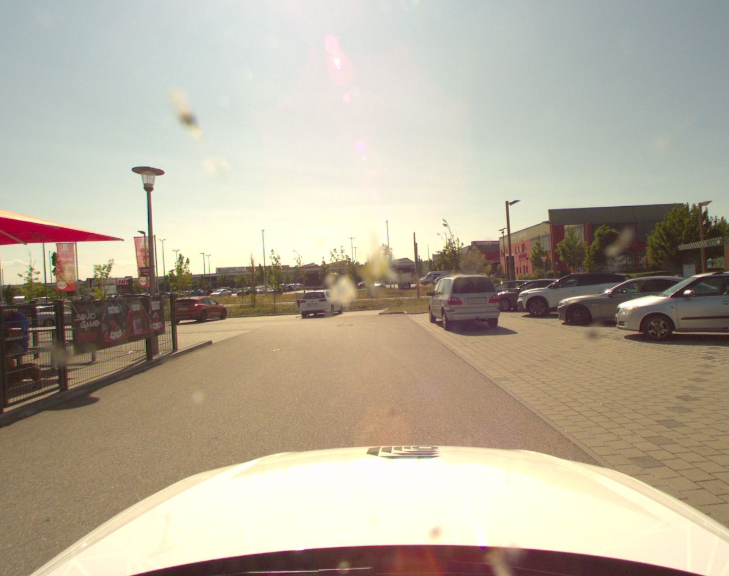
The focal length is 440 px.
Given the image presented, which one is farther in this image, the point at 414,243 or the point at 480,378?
the point at 414,243

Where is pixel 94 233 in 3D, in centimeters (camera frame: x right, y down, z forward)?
(-533, -108, 912)

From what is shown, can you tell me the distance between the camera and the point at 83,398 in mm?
6463

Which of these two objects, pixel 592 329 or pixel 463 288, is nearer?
pixel 592 329

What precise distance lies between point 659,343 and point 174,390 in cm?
932

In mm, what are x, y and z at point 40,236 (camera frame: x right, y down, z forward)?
(-6654, -1073, 9588)

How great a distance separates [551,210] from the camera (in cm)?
6889

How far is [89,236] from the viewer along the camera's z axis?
380 inches

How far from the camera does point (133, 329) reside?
8525 millimetres

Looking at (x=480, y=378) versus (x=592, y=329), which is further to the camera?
(x=592, y=329)

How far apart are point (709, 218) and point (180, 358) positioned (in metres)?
38.5

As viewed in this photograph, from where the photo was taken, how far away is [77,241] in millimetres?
9840

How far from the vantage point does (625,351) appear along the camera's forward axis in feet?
27.6

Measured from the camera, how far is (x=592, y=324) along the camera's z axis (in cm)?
1315

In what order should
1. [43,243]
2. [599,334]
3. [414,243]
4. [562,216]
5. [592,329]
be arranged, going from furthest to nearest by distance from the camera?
[562,216], [414,243], [592,329], [599,334], [43,243]

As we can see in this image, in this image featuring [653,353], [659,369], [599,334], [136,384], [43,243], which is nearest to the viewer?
[659,369]

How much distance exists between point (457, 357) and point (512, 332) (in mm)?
4285

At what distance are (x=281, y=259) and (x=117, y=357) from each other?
24.3 metres

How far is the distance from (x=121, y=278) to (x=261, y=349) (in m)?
80.8

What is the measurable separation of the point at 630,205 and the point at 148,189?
253 feet

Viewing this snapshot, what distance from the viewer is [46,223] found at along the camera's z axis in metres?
8.41

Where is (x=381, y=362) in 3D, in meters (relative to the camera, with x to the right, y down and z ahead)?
(0.36, 1.42, 8.52)

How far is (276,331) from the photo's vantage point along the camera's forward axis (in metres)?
15.6
